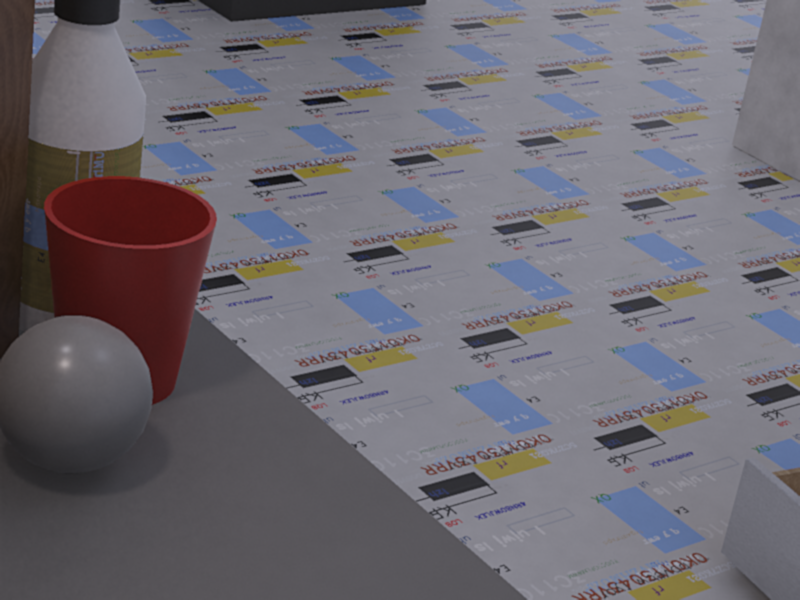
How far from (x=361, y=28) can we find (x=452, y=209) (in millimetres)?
855

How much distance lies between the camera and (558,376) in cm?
233.1

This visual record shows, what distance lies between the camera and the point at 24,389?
0.723m

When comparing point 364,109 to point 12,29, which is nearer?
point 12,29

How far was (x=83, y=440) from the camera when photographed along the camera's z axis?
72.6 cm

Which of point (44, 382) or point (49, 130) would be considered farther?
point (49, 130)

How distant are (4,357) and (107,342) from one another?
1.76 inches

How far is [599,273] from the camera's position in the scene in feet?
8.653

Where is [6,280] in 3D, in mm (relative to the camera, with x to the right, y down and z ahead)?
(-182, -9, 821)

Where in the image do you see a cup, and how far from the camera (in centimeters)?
(131, 274), 77.0 centimeters

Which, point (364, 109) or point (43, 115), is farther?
point (364, 109)

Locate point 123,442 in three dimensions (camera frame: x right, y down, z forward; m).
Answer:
(-0.115, 0.059, 0.739)

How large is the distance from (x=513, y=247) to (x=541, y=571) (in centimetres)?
83.9

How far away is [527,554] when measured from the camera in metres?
1.952

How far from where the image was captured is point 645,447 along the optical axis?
2.197 meters

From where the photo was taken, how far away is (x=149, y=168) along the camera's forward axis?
2751mm

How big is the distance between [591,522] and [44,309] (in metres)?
1.264

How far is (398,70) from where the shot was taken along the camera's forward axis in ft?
10.897
